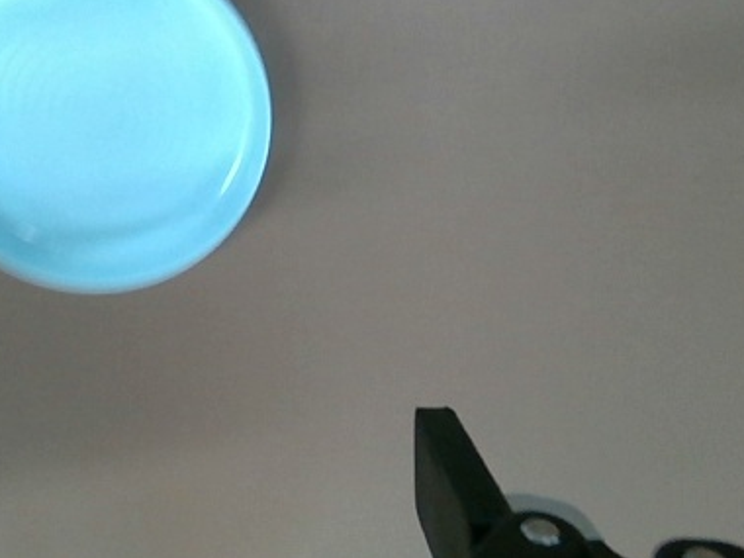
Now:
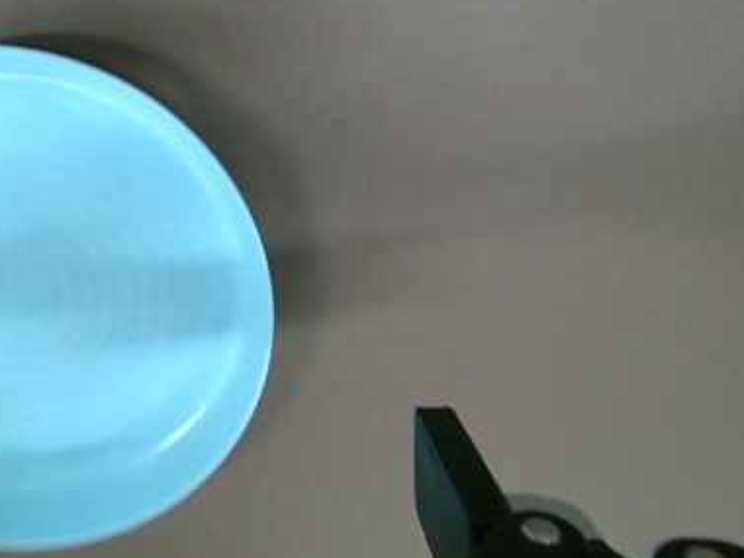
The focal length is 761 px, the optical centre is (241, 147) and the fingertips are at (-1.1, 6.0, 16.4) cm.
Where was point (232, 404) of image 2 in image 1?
[232, 199]
